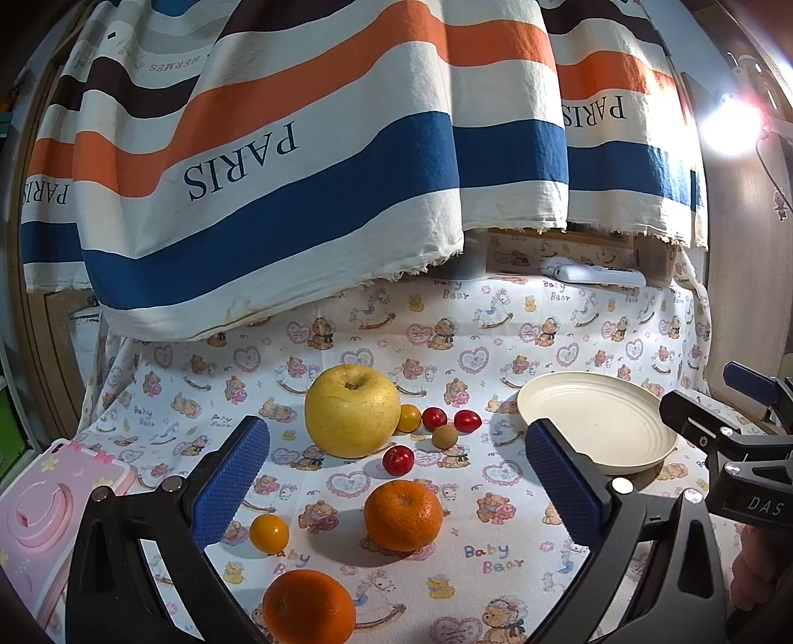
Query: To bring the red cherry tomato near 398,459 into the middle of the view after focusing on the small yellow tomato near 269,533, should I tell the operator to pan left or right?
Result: Right.
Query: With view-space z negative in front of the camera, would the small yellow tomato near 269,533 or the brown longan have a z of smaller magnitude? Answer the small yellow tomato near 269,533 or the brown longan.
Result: The small yellow tomato.
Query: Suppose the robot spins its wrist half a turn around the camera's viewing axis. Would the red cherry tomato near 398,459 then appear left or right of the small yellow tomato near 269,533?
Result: Left.
